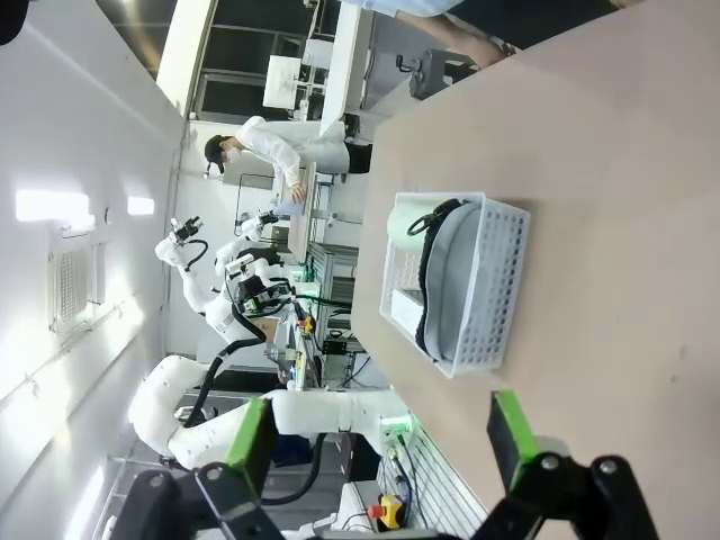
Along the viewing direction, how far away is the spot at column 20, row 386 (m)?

1.725m

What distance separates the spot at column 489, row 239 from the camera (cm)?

42.9cm

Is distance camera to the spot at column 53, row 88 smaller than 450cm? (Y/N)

Y

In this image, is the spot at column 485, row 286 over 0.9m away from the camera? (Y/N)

N

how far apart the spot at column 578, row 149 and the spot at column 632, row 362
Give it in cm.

22.0cm

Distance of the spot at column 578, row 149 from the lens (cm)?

36.5cm

